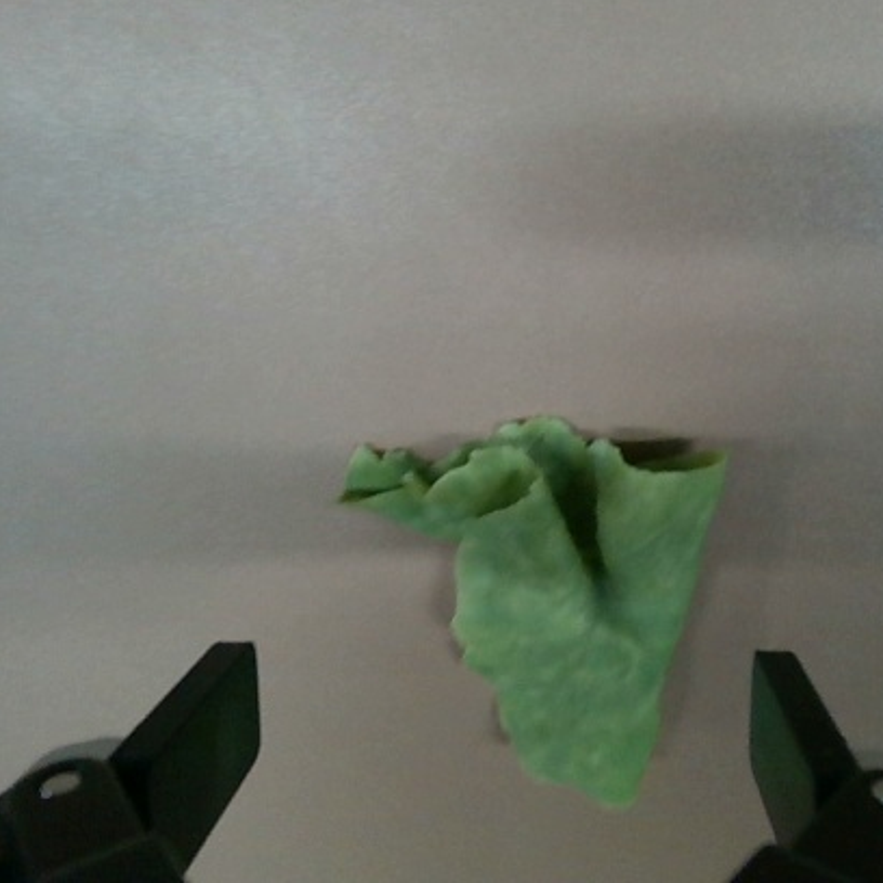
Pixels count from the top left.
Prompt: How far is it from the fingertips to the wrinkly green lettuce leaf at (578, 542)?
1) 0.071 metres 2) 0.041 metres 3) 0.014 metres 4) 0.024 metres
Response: 1

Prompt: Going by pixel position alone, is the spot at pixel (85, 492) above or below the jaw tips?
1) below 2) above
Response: 2

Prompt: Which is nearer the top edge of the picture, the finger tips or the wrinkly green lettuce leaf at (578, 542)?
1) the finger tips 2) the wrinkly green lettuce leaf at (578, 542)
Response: 2

